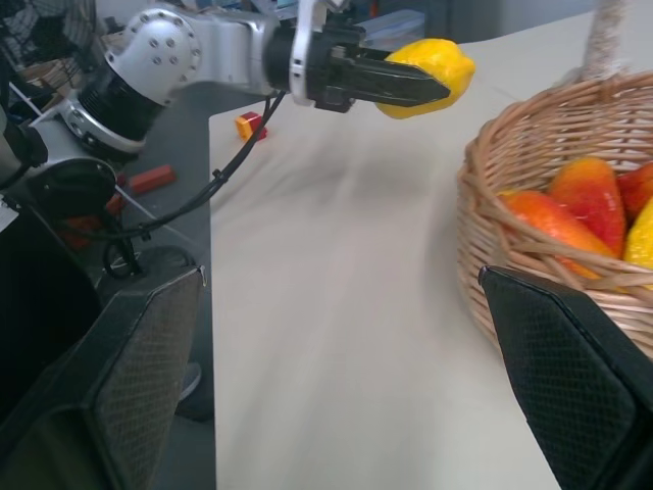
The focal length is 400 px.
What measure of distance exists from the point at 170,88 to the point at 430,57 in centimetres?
19.2

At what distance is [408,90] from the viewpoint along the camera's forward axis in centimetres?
26.8

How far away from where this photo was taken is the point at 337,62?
0.28 m

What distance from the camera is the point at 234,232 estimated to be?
39.0 cm

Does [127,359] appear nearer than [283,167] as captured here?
Yes

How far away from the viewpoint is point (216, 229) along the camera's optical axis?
39.8 cm

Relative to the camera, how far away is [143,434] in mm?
65

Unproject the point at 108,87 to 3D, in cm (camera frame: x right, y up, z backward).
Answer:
(-15.9, 11.7, -30.2)

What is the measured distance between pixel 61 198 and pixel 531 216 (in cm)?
33.7

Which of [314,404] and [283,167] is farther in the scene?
[283,167]

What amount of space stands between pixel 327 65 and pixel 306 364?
20.4 cm

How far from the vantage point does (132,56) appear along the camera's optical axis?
28.8 centimetres

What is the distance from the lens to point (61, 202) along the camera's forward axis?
32.4cm

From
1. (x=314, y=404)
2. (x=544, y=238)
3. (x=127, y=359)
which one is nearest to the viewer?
(x=127, y=359)

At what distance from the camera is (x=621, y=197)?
286 mm

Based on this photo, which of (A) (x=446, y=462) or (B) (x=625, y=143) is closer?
(A) (x=446, y=462)

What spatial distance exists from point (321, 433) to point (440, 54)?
0.25m

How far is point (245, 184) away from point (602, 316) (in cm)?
41.3

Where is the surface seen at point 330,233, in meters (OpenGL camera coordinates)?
(0.009, 0.009, -0.363)

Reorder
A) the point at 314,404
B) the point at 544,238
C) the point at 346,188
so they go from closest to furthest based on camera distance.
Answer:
the point at 544,238 < the point at 314,404 < the point at 346,188

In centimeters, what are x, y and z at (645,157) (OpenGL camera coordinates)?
(24.0, 6.3, -29.5)

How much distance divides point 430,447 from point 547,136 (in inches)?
9.11

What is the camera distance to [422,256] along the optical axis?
1.037 ft
